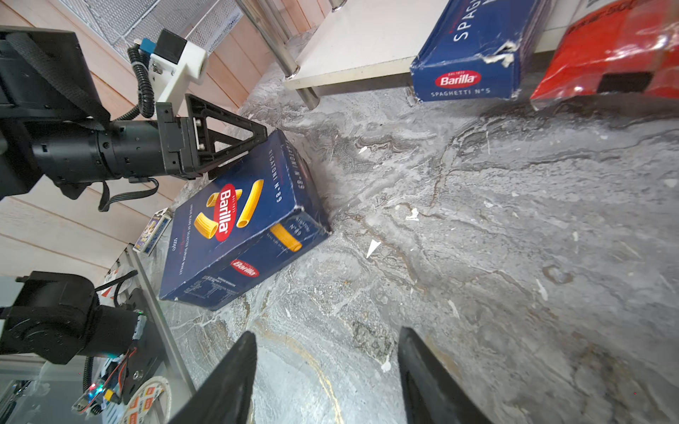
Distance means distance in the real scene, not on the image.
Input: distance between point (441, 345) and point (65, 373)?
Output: 661 mm
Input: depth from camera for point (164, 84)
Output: 258 mm
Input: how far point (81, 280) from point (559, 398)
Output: 492 mm
